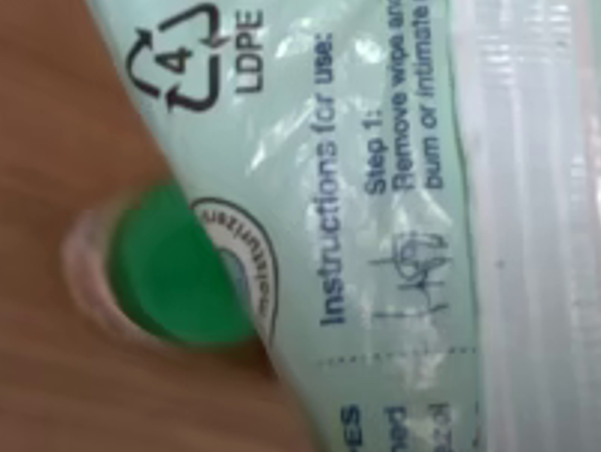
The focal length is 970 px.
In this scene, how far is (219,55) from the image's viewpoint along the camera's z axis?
8.4 cm

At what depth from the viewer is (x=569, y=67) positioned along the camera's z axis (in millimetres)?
81

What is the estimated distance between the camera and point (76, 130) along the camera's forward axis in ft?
1.49

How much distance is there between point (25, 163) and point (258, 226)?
382 millimetres

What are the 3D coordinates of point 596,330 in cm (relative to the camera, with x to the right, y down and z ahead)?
(2.3, 0.8, 7.3)

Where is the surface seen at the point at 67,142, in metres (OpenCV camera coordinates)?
(-0.096, -0.035, 0.453)

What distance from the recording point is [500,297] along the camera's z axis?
74mm

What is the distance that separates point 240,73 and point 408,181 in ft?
0.05

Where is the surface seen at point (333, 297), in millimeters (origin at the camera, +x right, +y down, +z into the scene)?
(3, 6, 76)

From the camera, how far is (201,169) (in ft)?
0.27

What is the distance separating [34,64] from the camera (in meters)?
0.45

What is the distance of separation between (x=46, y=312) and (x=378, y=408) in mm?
385

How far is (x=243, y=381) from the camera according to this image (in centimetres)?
47.7

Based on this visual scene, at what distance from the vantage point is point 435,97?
8.0 centimetres

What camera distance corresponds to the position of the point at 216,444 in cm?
46.7

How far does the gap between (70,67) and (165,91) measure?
1.270ft

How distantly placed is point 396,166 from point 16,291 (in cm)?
38.1
